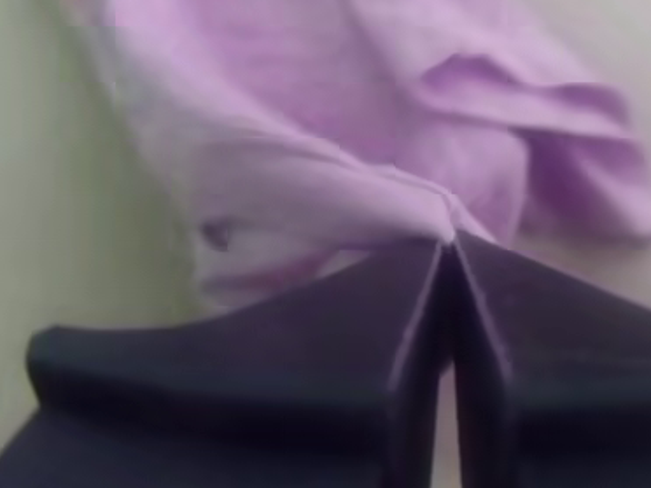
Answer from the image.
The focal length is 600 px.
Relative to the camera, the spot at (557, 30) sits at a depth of 9 inches.
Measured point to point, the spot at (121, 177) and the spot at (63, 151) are 1 inch apart.
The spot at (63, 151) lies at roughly 9 inches from the camera.
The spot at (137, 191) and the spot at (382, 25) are 4 inches apart.
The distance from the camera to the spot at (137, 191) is 8 inches.
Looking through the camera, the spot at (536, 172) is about 8 inches away.
